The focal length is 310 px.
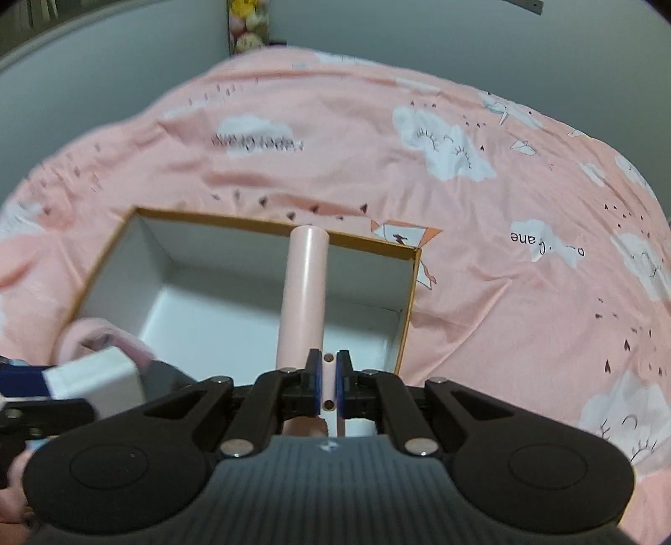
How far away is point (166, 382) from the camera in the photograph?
0.225 m

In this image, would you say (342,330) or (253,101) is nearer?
(342,330)

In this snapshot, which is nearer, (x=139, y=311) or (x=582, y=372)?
(x=582, y=372)

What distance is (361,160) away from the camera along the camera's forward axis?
18.18 inches

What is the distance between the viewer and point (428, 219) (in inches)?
15.73

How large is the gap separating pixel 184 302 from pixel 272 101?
42.3cm

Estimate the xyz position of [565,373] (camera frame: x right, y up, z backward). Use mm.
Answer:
(225, -88, -228)

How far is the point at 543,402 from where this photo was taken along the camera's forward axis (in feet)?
0.721

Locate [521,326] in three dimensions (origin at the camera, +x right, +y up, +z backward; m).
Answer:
(0.194, -0.045, -0.272)

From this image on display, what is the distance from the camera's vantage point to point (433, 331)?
1.010 feet

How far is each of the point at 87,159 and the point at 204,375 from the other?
1.621 feet

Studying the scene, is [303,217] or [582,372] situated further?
[303,217]

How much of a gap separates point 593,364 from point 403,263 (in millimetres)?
230

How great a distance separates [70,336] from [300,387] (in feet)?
0.804

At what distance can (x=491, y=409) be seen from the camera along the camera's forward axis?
68 mm

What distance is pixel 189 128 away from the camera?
49.5cm

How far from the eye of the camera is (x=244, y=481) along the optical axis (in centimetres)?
4.5
